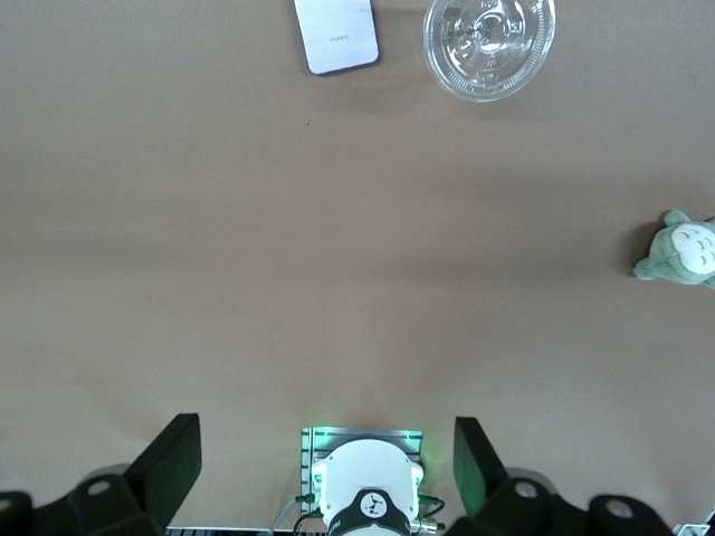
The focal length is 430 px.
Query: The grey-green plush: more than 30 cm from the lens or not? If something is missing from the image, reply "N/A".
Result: yes
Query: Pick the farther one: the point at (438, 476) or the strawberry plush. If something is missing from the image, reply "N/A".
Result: N/A
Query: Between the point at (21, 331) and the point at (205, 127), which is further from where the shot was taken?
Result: the point at (21, 331)
